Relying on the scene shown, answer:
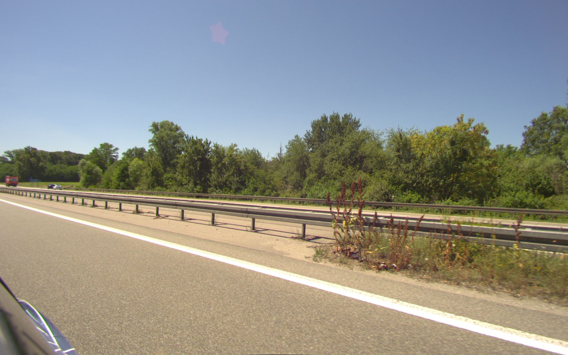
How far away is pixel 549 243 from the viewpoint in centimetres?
449

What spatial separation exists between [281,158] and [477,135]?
152 feet

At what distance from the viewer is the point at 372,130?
165ft

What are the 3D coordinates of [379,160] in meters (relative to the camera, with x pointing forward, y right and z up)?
(48.95, 16.66, 2.62)

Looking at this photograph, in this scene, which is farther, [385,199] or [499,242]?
[385,199]

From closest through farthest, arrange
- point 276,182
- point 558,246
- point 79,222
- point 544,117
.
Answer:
point 558,246
point 79,222
point 276,182
point 544,117

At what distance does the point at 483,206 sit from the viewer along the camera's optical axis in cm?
2313

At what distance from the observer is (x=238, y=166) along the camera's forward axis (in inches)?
1706

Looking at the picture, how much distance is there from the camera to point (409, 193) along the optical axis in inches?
1081

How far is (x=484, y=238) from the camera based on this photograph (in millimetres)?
4996

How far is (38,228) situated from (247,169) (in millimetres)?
33673

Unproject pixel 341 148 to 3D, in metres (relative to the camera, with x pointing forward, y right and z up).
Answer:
(57.20, 12.04, 5.32)

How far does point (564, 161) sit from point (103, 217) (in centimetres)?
5620

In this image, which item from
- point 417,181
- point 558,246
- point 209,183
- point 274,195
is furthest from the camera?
point 209,183

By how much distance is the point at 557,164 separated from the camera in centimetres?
4208

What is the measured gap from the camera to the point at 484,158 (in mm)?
24677

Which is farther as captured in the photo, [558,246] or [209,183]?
[209,183]

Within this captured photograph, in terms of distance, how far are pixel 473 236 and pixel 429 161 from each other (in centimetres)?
2380

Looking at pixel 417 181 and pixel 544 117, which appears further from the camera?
pixel 544 117

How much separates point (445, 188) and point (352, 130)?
102ft

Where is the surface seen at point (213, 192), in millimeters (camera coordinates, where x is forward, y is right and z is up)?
(45240, -10105, -2429)

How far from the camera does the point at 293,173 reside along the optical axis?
199 feet

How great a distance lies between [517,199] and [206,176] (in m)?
38.6
